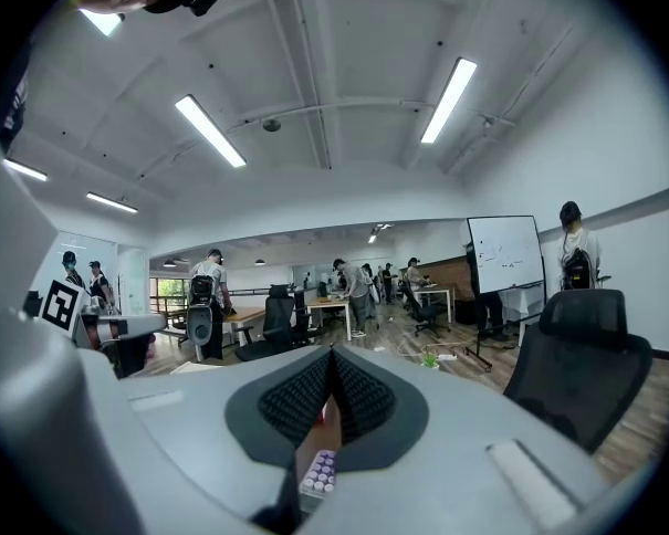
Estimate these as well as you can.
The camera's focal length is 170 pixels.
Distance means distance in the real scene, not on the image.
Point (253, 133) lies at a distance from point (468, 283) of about 5.170 metres.
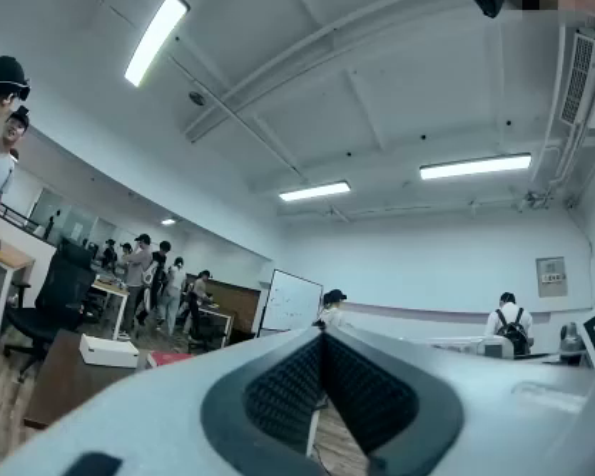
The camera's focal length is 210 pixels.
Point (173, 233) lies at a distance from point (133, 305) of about 3.393 metres.
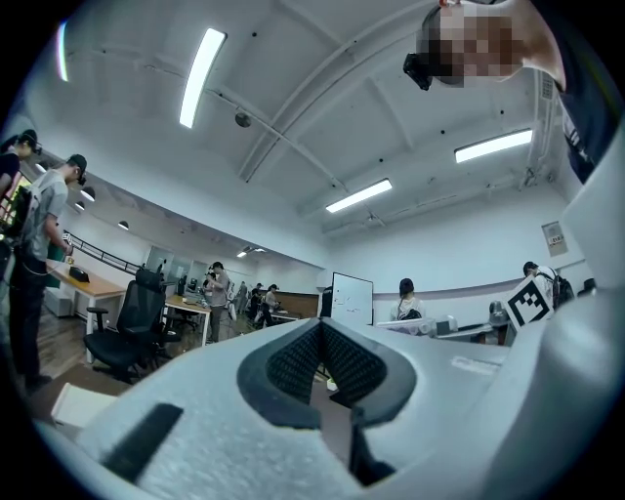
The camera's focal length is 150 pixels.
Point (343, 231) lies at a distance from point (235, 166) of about 3.108 metres.
